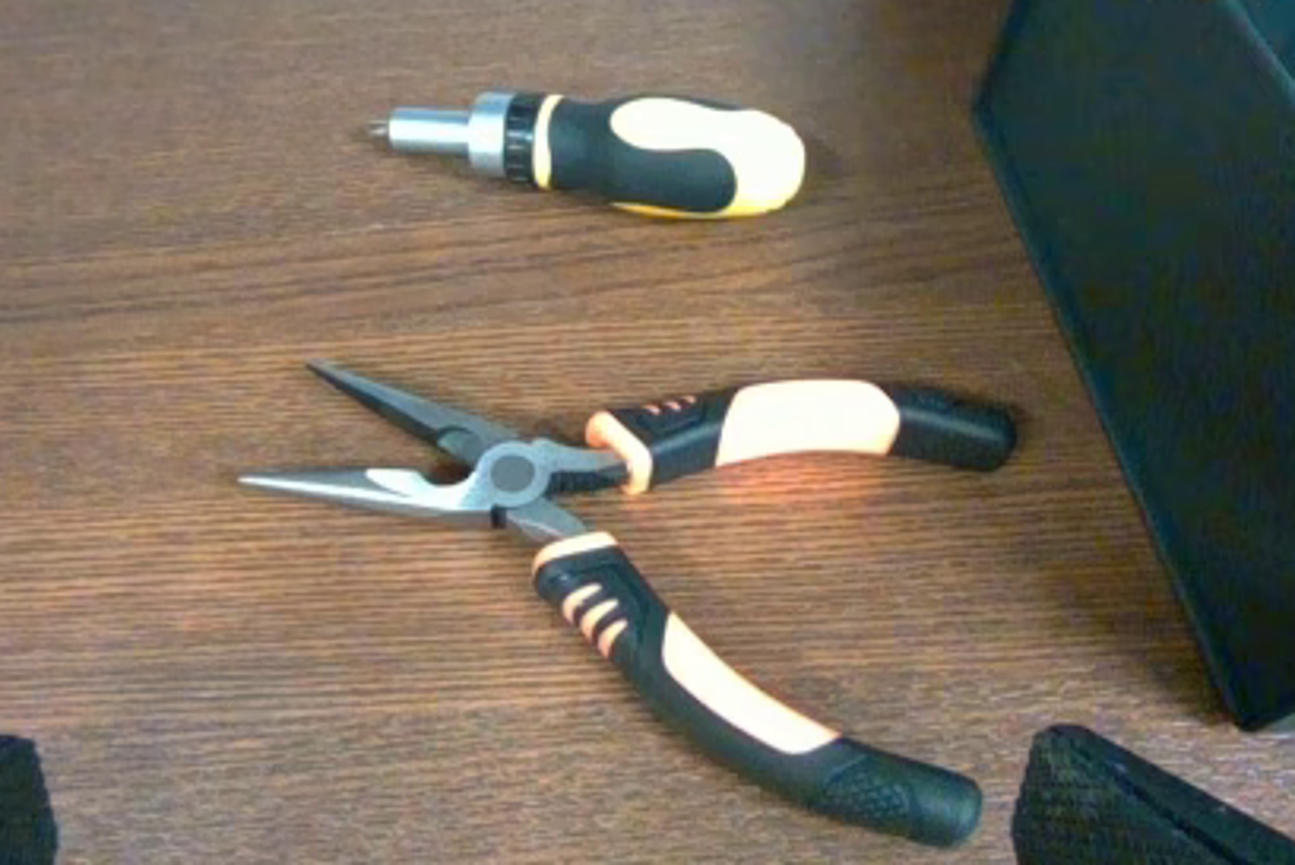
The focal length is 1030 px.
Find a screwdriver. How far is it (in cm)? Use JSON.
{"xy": [682, 156], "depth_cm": 25.1}
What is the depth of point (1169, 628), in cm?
20.8
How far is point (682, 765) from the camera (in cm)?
19.7
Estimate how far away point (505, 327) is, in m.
0.257
